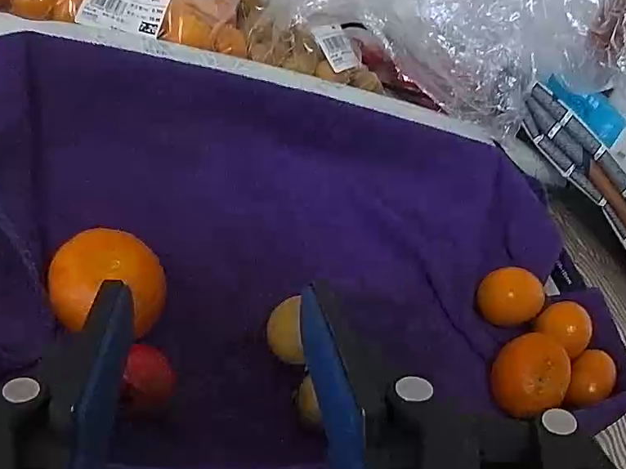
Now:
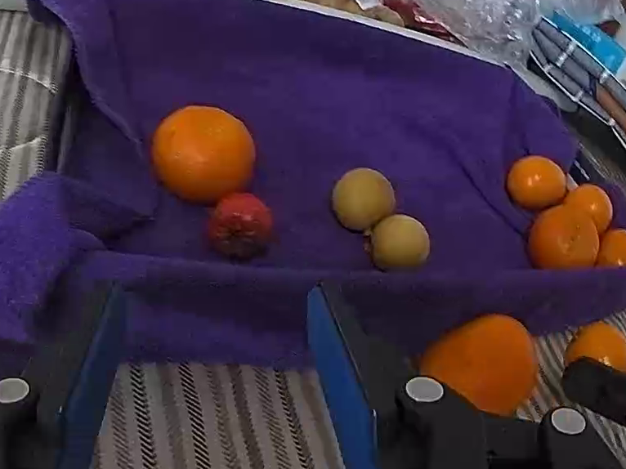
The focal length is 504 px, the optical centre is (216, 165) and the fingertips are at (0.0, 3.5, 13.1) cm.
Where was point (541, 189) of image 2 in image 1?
[514, 306]
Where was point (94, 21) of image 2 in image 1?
[4, 101]
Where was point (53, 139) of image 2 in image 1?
out of view
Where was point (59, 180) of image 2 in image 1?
out of view
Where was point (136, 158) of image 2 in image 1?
[32, 288]
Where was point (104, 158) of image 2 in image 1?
out of view
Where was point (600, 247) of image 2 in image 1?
[571, 377]
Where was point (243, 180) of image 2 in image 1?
[144, 325]
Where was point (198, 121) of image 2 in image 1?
[95, 253]
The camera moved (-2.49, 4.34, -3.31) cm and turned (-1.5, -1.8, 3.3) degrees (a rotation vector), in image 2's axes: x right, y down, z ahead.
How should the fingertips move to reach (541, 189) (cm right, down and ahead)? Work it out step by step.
Same point in image 1: (514, 306)
Lens distortion: too large to triangulate
Depth ≈ 24.1 cm
Right of the camera ≈ 18.3 cm
Down from the camera ≈ 1.3 cm
From the fingertips = (right, down, depth) − fingertips = (18.3, 1.3, 24.1) − (0.0, 3.5, 13.1) = (18.3, -2.2, 11.0) cm
Would the fingertips close on that exact spot? no
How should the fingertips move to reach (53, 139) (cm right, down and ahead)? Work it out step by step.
Same point in image 1: out of view, so can't triangulate
Depth ≈ 16.4 cm
Right of the camera ≈ -5.5 cm
Down from the camera ≈ -0.9 cm
From the fingertips = (right, down, depth) − fingertips = (-5.5, -0.9, 16.4) − (0.0, 3.5, 13.1) = (-5.5, -4.4, 3.3) cm
Would the fingertips close on that exact spot? no
